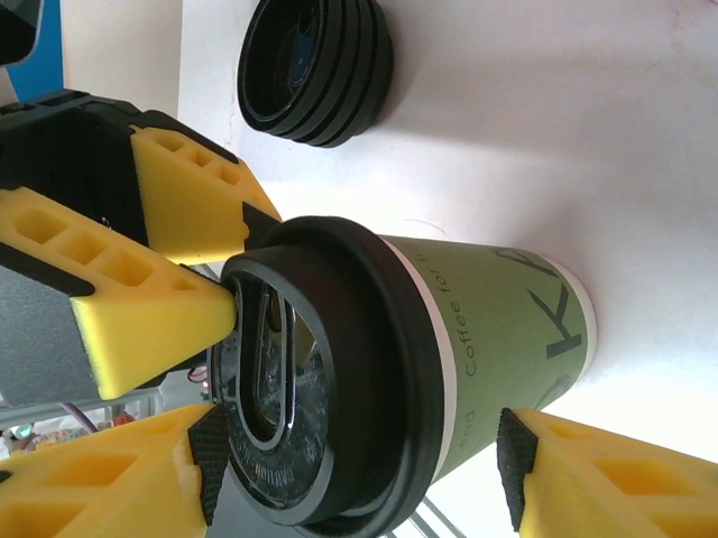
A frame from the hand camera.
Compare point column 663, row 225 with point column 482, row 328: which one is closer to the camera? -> Point column 482, row 328
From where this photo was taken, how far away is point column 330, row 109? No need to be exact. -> 230 millimetres
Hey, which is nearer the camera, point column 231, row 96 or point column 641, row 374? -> Point column 641, row 374
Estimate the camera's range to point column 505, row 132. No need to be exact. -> 194 millimetres
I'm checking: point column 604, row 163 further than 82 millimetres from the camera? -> Yes
